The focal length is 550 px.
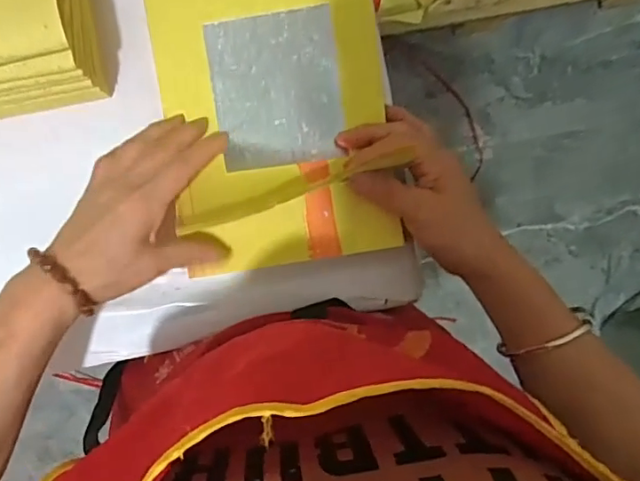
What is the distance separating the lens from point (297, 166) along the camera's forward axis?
397mm

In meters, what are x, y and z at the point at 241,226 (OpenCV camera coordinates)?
(-0.059, -0.010, 0.396)

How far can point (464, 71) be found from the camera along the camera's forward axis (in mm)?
1380

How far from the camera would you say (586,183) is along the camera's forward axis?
143.1 cm

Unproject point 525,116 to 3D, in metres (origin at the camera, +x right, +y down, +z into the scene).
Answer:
(0.472, -0.289, 1.421)

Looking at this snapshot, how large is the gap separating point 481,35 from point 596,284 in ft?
2.124

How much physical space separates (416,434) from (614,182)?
1.387 m

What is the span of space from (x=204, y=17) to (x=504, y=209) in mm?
1151

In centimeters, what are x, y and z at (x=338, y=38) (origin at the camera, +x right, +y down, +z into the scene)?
(1.0, -14.0, 40.2)

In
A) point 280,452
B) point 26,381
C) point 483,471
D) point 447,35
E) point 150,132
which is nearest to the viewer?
point 483,471

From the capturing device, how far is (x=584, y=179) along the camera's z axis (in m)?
1.432

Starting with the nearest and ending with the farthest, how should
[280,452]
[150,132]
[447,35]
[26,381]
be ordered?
[280,452]
[26,381]
[150,132]
[447,35]

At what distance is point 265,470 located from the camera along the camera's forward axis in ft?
0.640

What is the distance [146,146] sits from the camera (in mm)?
364

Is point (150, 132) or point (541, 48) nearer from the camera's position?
point (150, 132)

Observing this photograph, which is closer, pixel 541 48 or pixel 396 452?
pixel 396 452

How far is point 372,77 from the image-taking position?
40.7cm

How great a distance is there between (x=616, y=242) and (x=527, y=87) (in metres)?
0.424

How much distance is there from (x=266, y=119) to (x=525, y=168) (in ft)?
3.799

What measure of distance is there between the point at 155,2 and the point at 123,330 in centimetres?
24.3

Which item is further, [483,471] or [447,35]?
[447,35]

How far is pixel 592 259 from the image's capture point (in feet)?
4.714

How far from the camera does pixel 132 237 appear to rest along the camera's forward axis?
1.059 feet
